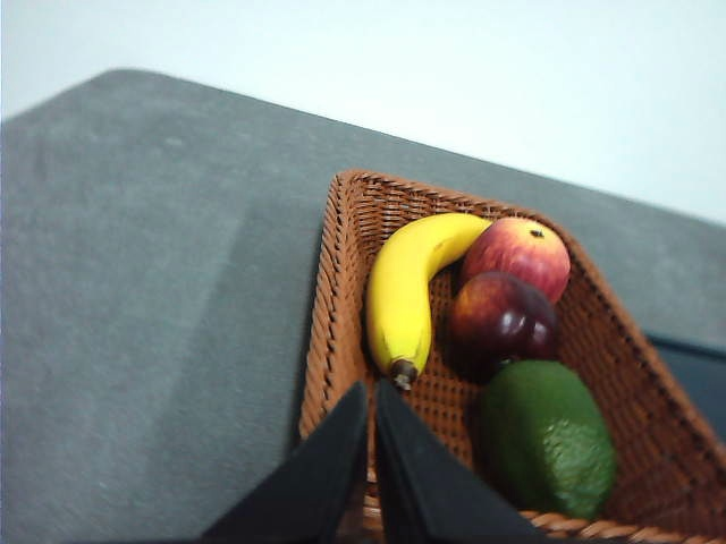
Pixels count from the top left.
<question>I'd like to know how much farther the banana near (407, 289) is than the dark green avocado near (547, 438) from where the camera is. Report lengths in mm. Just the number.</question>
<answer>75</answer>
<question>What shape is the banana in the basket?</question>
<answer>Long and curved</answer>
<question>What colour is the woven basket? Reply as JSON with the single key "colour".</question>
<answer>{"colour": "brown"}</answer>
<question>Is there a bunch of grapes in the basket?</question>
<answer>No, there are no grapes in the basket.</answer>
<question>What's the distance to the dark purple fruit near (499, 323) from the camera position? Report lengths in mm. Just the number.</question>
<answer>286</answer>
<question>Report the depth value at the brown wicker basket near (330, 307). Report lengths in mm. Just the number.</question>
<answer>244</answer>
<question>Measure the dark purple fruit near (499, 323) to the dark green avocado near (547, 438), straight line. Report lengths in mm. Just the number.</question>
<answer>76</answer>
